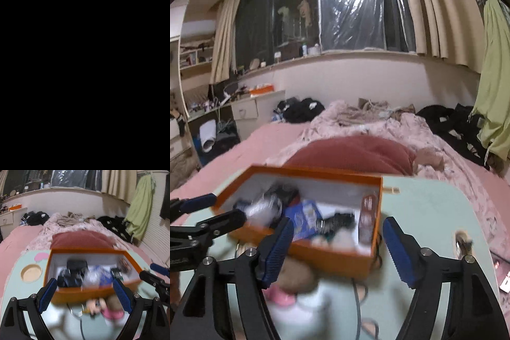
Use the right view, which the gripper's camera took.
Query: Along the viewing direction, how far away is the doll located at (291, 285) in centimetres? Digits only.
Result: 13.2
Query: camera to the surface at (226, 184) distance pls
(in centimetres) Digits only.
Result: 34.4
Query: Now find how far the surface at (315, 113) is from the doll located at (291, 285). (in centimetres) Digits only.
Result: 123.6
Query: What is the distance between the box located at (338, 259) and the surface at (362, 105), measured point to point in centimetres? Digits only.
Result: 120.4
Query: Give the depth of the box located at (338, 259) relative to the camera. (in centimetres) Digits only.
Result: 13.2
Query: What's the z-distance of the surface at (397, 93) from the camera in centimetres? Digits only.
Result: 111.6
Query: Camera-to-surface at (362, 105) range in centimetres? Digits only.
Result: 117.4
